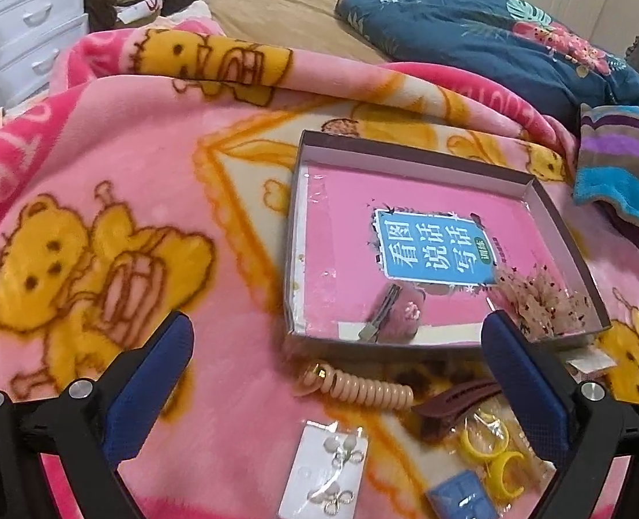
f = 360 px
If I'm looking through this camera, how far away is the spot at (491,74), in cm?

approx. 51.3 centimetres

Tell me if the spot at (232,440) is nearer to the camera than 50 centimetres.

yes

Point to the shallow box. Not visible? Then just say none.

(319,232)

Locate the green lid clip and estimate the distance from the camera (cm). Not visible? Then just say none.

none

